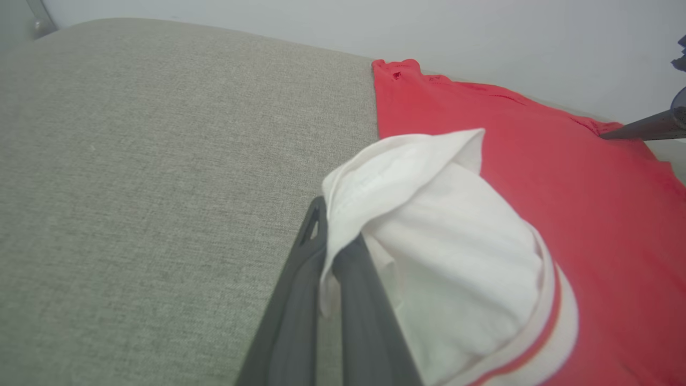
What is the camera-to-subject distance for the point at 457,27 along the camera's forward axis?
1.553ft

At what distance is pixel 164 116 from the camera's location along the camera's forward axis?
0.195 m

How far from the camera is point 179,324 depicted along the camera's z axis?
0.116 meters

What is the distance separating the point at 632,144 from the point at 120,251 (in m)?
0.528

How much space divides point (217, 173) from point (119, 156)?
65 millimetres

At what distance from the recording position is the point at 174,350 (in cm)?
11.0

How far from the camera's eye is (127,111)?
0.634ft

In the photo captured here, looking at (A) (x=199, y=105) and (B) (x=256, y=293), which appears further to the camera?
(A) (x=199, y=105)

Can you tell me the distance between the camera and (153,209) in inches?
5.74

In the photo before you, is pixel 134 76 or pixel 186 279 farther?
pixel 134 76

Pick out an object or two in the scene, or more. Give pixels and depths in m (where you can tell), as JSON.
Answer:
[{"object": "white cloth", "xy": [429, 241]}, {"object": "pale wall", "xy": [375, 26], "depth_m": 0.483}]

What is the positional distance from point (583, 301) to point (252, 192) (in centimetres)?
21.8

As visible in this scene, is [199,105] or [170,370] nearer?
[170,370]

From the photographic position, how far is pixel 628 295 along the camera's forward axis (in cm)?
16.4

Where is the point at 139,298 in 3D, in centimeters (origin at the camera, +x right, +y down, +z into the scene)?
(-9.4, 5.3, 11.9)

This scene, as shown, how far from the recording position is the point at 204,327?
117 millimetres

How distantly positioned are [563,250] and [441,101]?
180 mm

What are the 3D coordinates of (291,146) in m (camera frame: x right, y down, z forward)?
(-0.037, -0.028, 0.196)
